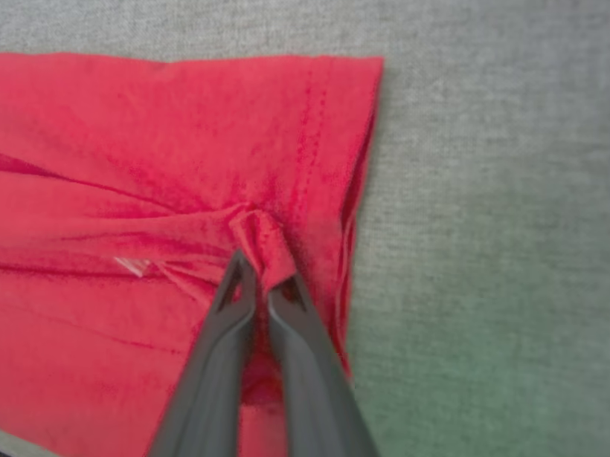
What distance separates the spot at <443, 250> from the camera?
Options: 16.3 cm | 9.6 cm | 5.6 cm
9.6 cm

Need depth of the spot at <528, 408> from the camera.
Options: 4.7 cm | 9.2 cm
9.2 cm

Distance between the spot at <528, 408> and the spot at <66, 229> please
Options: 28.3 cm | 3.4 cm | 13.9 cm | 6.8 cm
13.9 cm

Distance from camera to the spot at <225, 189>: does it exceed 16 cm?
Options: Yes | No
No

